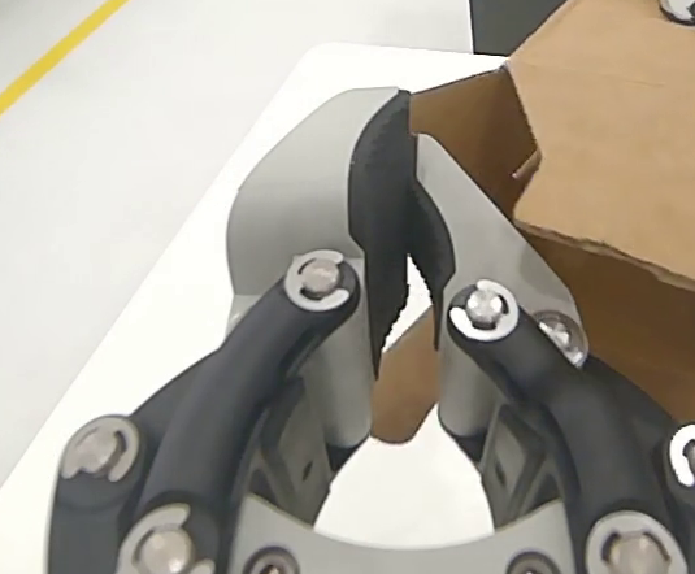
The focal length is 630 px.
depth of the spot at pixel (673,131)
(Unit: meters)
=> Around 0.114 m.
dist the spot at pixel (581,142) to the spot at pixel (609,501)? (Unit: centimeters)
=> Around 7.2 cm.
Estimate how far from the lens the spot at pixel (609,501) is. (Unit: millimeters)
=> Around 67 mm.
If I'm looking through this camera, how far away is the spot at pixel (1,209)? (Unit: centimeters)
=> Around 167.9 cm.
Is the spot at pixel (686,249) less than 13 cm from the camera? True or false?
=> True.
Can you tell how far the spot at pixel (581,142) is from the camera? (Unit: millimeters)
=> Around 116 mm.
